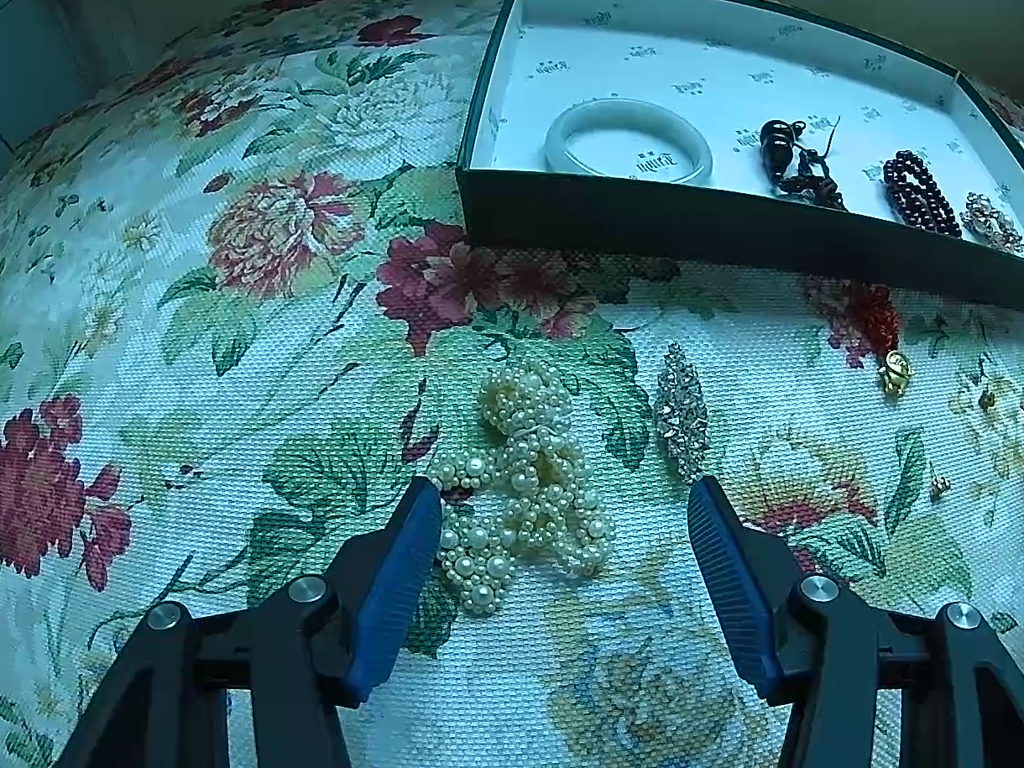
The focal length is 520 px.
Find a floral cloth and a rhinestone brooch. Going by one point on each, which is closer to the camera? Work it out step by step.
Floral cloth: pixel (147, 289), depth ~ 16.1 cm
Rhinestone brooch: pixel (681, 415), depth ~ 14.1 cm
Depths: 14.1 < 16.1
Answer: rhinestone brooch
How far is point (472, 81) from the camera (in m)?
0.234
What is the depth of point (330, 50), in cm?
25.4
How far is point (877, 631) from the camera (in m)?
0.062
